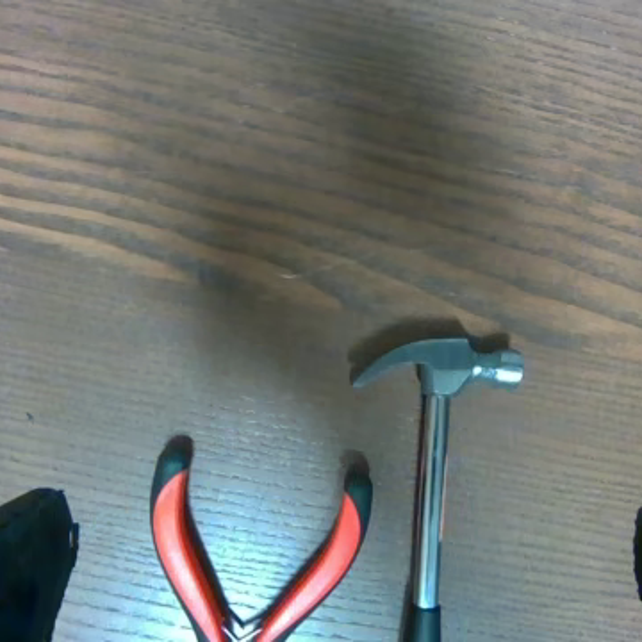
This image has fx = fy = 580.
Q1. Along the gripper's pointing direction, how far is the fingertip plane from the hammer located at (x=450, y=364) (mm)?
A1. The hammer located at (x=450, y=364): 127 millimetres.

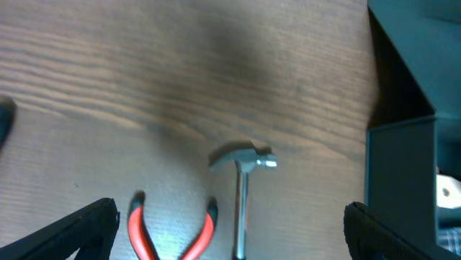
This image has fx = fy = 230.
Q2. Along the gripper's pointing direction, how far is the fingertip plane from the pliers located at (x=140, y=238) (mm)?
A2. The pliers located at (x=140, y=238): 73 millimetres.

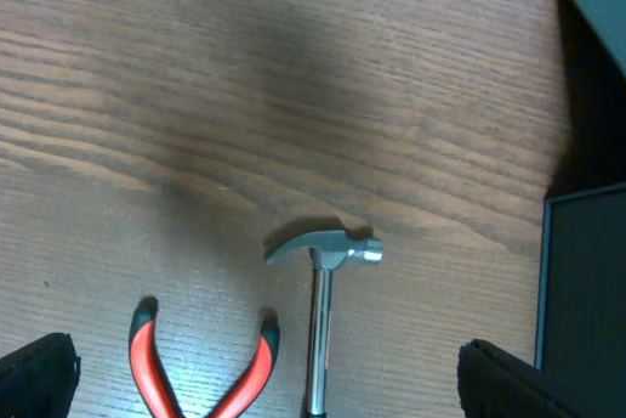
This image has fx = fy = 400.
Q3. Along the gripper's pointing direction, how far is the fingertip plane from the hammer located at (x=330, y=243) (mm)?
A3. The hammer located at (x=330, y=243): 128 millimetres.

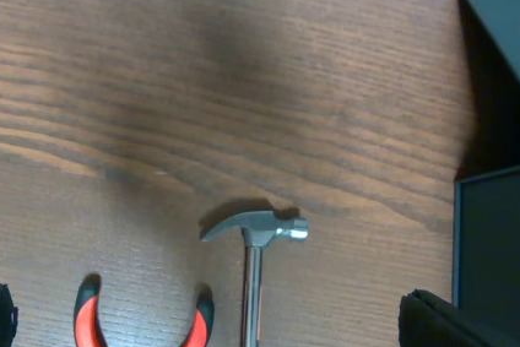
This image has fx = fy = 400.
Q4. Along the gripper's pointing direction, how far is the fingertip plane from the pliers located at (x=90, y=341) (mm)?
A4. The pliers located at (x=90, y=341): 89 millimetres.

